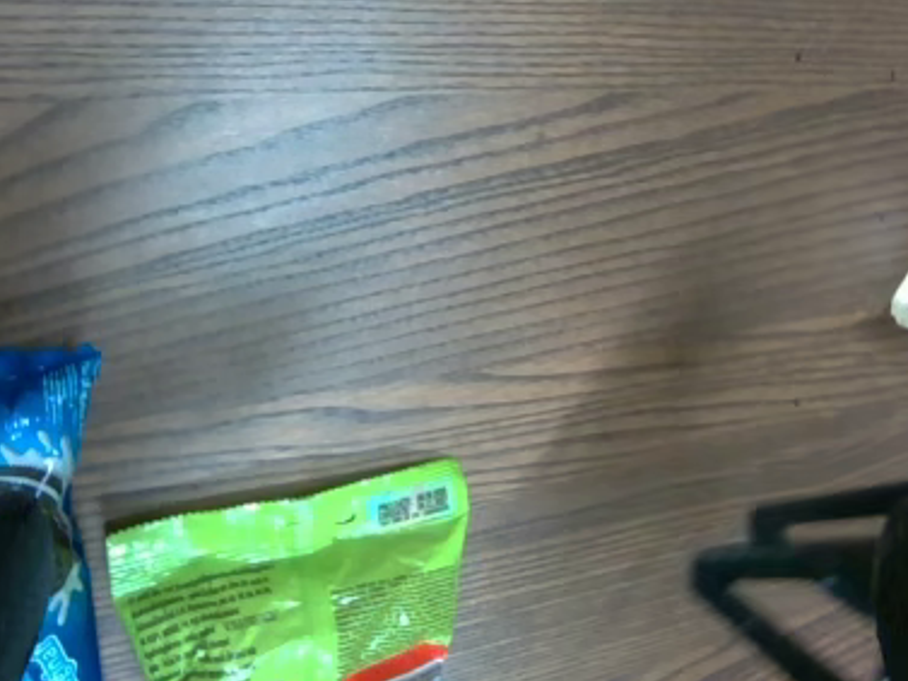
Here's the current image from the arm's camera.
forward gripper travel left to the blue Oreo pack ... 5.3 inches.
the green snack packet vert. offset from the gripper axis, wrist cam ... Down: 6.8 inches.
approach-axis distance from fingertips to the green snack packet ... 5.5 inches.
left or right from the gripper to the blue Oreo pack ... Left.
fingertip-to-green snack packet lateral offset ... Left: 2.5 inches.
